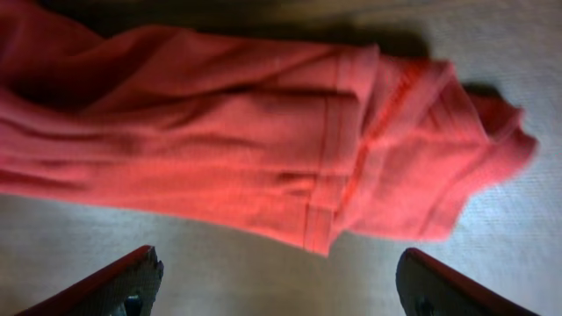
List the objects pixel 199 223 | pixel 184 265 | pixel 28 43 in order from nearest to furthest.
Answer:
1. pixel 28 43
2. pixel 199 223
3. pixel 184 265

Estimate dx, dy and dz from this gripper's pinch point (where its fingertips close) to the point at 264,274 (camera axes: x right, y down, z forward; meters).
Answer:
(-0.010, 0.050, 0.112)

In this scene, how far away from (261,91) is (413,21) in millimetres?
72

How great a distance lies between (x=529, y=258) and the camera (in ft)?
0.558

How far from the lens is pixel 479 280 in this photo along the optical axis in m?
0.183

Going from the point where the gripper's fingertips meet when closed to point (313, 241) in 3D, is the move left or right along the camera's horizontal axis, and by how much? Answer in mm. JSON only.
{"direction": "right", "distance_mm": 21}

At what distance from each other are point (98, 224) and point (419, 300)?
0.211 m

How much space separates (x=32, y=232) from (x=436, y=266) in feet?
0.902

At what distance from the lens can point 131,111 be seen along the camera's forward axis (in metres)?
0.117

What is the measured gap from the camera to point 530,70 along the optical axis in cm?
12.4

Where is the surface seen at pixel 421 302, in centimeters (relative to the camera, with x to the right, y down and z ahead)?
(4.1, 4.2, 8.1)

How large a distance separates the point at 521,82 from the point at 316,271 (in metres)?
0.157

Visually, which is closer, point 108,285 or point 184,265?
point 108,285

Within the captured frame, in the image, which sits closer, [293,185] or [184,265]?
[293,185]

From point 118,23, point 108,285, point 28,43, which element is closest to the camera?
point 108,285

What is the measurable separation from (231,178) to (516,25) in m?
0.142

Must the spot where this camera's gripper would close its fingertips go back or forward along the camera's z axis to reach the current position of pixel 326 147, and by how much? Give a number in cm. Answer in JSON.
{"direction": "forward", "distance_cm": 2.9}

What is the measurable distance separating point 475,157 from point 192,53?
0.131m

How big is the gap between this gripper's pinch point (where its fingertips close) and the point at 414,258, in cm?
4.2

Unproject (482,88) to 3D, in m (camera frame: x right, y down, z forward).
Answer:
(0.094, -0.032, 0.130)

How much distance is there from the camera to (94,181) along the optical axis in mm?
145

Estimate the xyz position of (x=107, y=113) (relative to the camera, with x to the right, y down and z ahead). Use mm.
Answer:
(-70, -18, 115)

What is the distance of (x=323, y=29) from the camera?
0.418ft

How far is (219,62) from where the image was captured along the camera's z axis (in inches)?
4.72

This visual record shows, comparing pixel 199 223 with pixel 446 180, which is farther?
pixel 199 223

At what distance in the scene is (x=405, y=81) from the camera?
4.44 inches

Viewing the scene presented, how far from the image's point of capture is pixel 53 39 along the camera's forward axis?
0.121 meters
